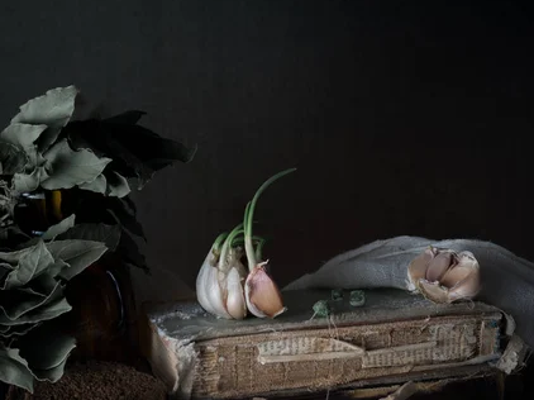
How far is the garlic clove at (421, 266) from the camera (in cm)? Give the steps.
Opposite edges: (431, 246), (409, 290)
Actual span ≈ 3.0 cm
Span in the image = √((431 − 409)² + (290 − 246)²) = 49 px
Focal length ≈ 1380 px
Depth = focal length × actual span ÷ span in the image = 1380 × 3.0 ÷ 49 = 84.5 cm
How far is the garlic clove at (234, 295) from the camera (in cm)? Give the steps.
Opposite edges: (235, 265), (237, 320)
Actual span ≈ 3.2 cm
Span in the image = √((237 − 235)² + (320 − 265)²) = 55 px
Depth = focal length × actual span ÷ span in the image = 1380 × 3.2 ÷ 55 = 80.3 cm
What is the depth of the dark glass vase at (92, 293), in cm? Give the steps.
Opposite edges: (65, 192), (126, 364)
Actual span ≈ 10.5 cm
Span in the image = √((126 − 65)² + (364 − 192)²) = 182 px
Depth = focal length × actual span ÷ span in the image = 1380 × 10.5 ÷ 182 = 79.6 cm
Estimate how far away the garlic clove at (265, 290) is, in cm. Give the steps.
Opposite edges: (254, 266), (274, 318)
Actual span ≈ 3.2 cm
Span in the image = √((274 − 254)² + (318 − 266)²) = 56 px
Depth = focal length × actual span ÷ span in the image = 1380 × 3.2 ÷ 56 = 78.9 cm
